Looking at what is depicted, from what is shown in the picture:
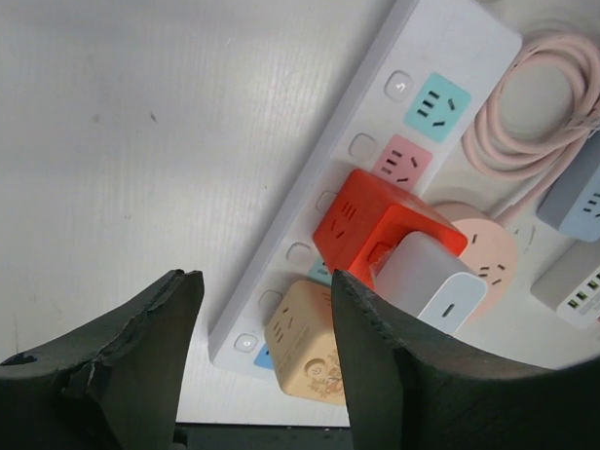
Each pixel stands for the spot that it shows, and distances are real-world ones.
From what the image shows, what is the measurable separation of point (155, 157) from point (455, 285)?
0.198m

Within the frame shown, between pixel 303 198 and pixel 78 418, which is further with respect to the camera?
pixel 303 198

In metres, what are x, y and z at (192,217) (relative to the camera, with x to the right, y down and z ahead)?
(-0.078, -0.006, 0.298)

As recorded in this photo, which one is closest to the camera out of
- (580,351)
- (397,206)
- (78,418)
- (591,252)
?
(78,418)

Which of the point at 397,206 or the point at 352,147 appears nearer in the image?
the point at 397,206

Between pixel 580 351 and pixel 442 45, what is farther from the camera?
pixel 580 351

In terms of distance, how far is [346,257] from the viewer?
246 mm

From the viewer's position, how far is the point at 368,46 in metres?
0.276

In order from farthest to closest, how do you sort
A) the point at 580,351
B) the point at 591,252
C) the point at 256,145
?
1. the point at 580,351
2. the point at 591,252
3. the point at 256,145

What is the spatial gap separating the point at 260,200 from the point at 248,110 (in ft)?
0.210

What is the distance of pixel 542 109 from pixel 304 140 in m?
0.180

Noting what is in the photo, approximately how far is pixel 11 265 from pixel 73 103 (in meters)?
0.127

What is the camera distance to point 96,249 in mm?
292

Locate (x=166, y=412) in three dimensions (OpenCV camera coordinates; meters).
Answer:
(-0.035, 0.049, 0.107)

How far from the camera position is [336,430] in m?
0.432

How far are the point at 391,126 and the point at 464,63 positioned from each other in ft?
0.184

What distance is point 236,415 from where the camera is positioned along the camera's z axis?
0.393 metres

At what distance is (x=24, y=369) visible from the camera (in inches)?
2.29

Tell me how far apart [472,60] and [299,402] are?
32.1 cm

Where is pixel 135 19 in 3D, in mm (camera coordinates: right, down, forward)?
(-97, -120, 238)

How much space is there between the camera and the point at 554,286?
386 mm

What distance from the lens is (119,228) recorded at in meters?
0.289

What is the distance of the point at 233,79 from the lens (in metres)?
0.265
